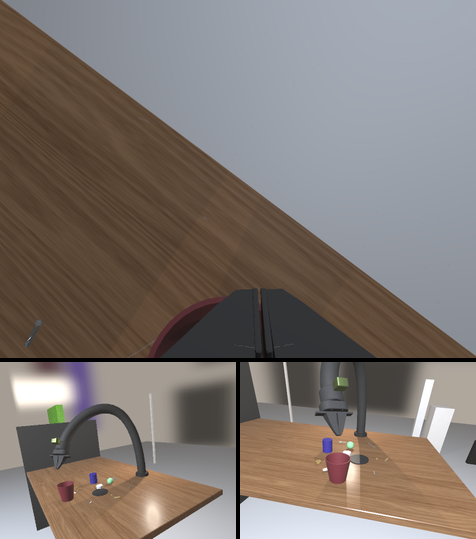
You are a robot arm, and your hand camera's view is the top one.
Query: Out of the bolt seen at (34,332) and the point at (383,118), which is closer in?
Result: The bolt seen at (34,332)
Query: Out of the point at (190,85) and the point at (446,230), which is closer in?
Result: The point at (446,230)
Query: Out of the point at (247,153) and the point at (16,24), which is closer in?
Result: The point at (16,24)
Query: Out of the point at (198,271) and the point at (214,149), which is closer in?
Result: The point at (198,271)
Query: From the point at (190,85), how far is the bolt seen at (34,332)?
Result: 36.7 inches
